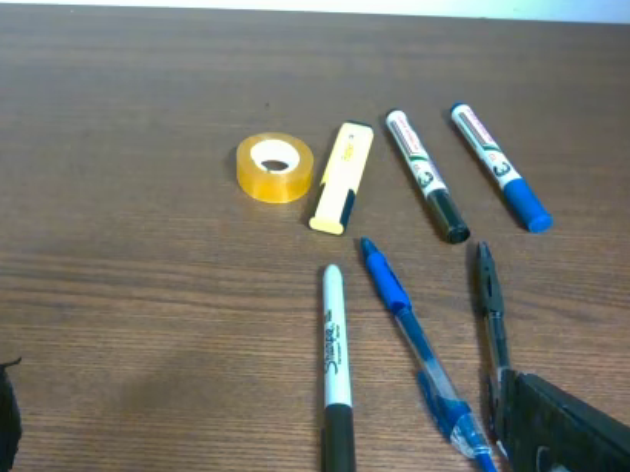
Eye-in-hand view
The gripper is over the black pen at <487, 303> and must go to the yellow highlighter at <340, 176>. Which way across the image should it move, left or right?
left
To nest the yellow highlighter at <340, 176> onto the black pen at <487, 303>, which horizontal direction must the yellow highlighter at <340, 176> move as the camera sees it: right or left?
right
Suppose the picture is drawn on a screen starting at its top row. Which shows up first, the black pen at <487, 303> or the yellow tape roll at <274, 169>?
the yellow tape roll
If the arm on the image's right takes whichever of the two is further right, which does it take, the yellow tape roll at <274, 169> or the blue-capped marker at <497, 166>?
the blue-capped marker
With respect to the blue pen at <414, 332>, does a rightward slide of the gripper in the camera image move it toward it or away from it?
toward it
